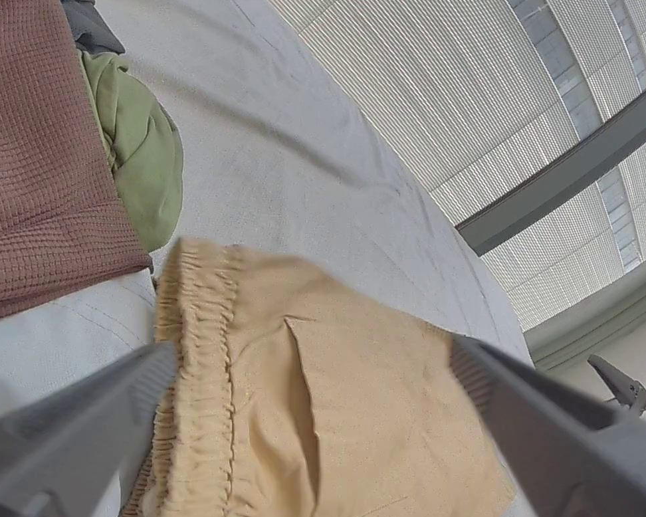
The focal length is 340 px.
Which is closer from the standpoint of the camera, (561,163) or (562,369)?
(561,163)

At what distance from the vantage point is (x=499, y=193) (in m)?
1.366

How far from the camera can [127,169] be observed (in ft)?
0.508

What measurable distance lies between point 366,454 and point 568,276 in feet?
6.022

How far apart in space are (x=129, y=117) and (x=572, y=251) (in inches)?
72.84

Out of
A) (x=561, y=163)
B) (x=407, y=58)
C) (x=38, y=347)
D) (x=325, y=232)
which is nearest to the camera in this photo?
(x=38, y=347)

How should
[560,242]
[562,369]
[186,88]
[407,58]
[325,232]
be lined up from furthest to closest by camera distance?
1. [562,369]
2. [560,242]
3. [407,58]
4. [325,232]
5. [186,88]

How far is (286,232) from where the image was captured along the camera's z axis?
0.323 meters

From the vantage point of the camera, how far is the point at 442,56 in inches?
39.04

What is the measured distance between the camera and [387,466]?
8.59 inches

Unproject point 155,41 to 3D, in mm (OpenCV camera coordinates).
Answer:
(-167, -207, 270)

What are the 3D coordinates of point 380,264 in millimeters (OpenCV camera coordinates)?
(77, 8, 466)

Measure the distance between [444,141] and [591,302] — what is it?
44.83 inches

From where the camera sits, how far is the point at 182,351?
0.131 m

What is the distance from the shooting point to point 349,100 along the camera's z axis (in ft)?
3.033

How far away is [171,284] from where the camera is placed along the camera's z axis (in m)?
0.141

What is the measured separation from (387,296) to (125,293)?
1.111 ft

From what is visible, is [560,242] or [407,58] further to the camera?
[560,242]

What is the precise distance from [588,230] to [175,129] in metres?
1.789

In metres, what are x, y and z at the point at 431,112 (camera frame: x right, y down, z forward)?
(0.396, -0.504, 1.122)

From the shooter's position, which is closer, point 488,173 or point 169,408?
point 169,408

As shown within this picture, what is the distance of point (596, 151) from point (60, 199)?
1.618 metres

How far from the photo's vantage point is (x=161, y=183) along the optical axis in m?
0.175
